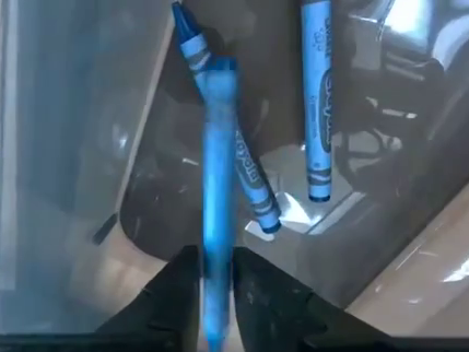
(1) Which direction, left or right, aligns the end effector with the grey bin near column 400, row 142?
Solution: Right.
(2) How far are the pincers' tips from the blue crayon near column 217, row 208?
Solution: 0.020 meters.
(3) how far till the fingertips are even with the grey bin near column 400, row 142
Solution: 0.031 meters.
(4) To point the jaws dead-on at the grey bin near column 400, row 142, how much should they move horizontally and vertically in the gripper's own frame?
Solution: Right: 0.068 meters, up: 0.031 meters.
